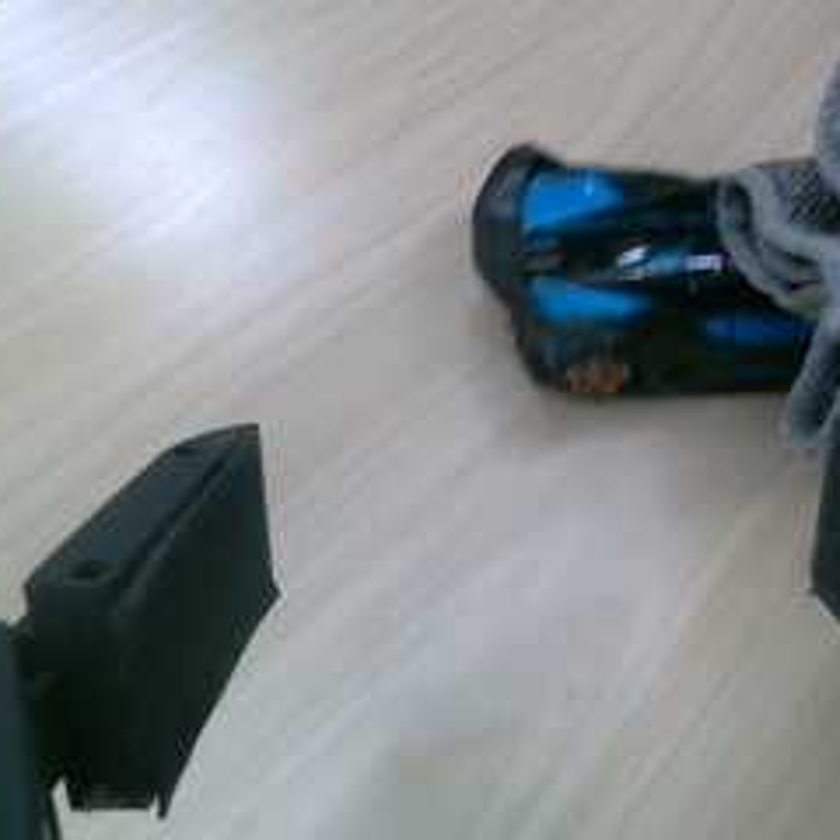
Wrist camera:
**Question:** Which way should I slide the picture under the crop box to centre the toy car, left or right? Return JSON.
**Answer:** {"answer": "left"}

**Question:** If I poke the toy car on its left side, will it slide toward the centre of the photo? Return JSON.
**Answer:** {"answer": "no"}

